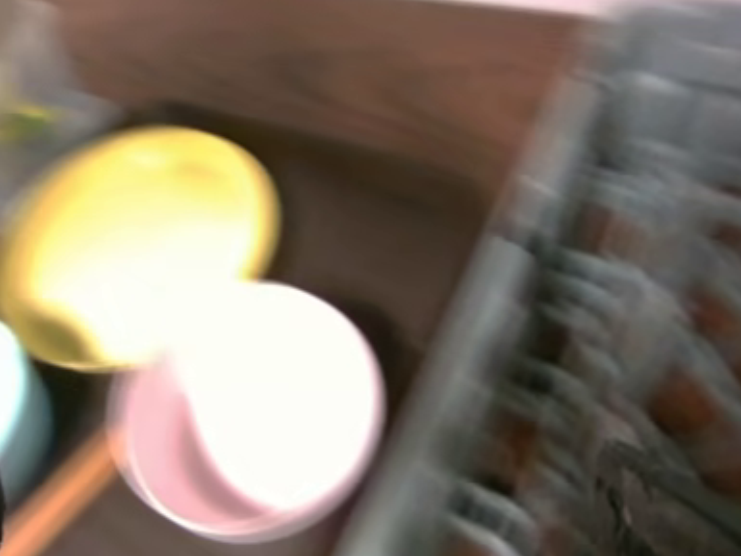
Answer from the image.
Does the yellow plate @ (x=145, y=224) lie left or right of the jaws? left
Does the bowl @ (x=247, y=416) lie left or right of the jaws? left
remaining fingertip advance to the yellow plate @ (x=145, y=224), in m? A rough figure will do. 0.33 m
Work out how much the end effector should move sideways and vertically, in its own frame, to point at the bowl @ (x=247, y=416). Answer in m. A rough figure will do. left 0.02 m / down 0.13 m
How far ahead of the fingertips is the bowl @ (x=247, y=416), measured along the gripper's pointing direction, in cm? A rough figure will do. 19 cm
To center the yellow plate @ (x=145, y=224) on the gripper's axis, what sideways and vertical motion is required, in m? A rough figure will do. left 0.10 m / down 0.08 m
